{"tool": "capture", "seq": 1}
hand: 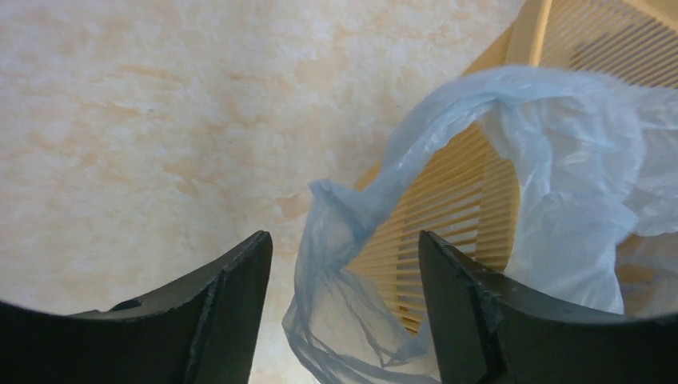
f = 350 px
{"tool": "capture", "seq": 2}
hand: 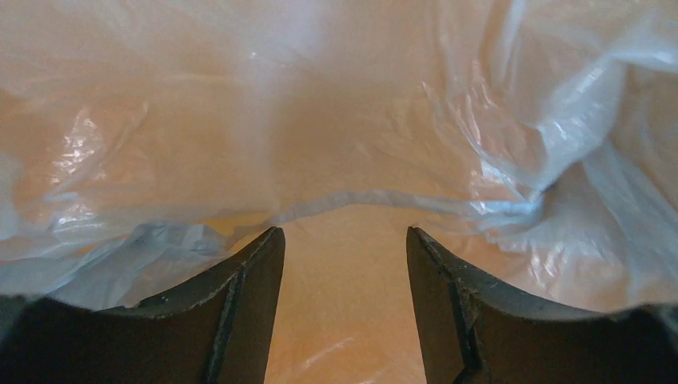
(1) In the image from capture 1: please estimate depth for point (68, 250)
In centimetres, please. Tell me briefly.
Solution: 32.2cm or so.
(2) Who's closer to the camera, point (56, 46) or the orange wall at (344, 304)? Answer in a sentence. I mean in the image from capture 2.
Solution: That would be point (56, 46).
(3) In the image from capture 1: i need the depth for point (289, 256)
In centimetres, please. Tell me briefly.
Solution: Maybe 38.3cm.
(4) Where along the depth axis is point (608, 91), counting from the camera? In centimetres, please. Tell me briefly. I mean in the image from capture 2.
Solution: Roughly 23.9cm.
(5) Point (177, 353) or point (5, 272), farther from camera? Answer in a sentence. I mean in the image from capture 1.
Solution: Point (5, 272) is more distant.
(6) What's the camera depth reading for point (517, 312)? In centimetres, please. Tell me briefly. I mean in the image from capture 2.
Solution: Maybe 6.4cm.
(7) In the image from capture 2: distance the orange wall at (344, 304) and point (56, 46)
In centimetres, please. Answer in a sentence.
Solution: They're about 23.7cm apart.
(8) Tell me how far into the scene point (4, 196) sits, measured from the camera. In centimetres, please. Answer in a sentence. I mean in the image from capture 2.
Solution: The depth is 20.5cm.
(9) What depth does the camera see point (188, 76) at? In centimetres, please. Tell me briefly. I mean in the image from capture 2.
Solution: 20.6cm, roughly.
